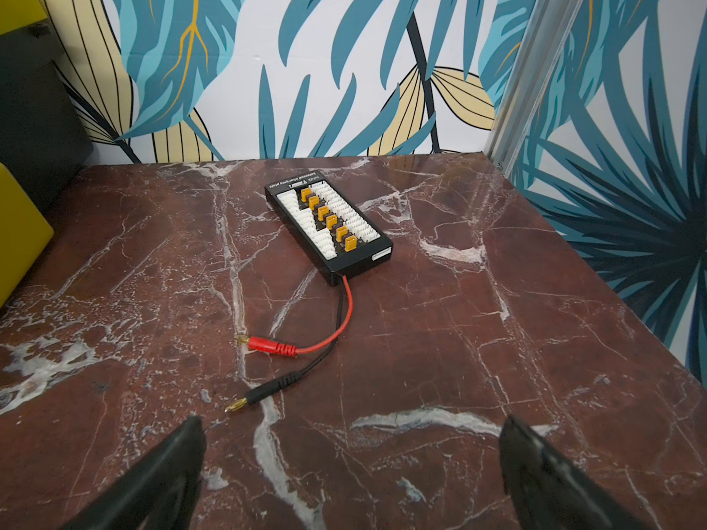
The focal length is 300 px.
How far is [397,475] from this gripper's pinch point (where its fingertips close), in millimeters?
100

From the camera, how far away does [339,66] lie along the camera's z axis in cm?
37.5

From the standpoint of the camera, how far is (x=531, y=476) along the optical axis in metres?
0.081

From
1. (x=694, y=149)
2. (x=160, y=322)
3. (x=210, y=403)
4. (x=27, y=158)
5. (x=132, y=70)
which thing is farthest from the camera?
(x=132, y=70)

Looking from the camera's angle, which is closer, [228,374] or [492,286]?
[228,374]

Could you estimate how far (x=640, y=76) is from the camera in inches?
11.18

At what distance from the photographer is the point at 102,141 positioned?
386 millimetres

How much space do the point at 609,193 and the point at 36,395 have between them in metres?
0.517

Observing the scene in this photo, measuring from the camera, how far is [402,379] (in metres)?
0.208

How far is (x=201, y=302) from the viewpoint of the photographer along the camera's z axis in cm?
24.0

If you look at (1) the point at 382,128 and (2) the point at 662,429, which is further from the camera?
(1) the point at 382,128

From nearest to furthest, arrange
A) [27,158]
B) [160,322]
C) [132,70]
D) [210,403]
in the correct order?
[210,403], [160,322], [27,158], [132,70]

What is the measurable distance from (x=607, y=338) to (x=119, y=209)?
1.533 ft

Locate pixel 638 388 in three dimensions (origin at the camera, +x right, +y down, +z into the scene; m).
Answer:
(0.203, 0.082, 0.215)

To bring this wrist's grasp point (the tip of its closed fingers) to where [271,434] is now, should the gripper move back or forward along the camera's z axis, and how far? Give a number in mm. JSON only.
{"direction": "forward", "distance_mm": 84}

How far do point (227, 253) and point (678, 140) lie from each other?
41.0cm

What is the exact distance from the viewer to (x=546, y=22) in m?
0.353

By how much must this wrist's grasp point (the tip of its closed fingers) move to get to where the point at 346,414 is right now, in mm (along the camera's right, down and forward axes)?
(-4, 39, 95)

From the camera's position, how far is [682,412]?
205 mm

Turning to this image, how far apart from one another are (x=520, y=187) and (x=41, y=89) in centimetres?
59.6

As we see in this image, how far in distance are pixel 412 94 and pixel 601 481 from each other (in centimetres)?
41.3

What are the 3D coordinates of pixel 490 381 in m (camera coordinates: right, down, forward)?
(0.096, 0.076, 0.211)

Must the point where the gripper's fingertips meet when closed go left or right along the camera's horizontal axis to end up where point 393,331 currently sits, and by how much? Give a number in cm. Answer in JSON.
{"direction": "right", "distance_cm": 3.1}

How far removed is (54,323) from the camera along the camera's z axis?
21.9 cm

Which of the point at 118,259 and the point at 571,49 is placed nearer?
the point at 118,259

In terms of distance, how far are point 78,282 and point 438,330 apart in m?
0.297

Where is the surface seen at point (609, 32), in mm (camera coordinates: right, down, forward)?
(266, -226, 309)
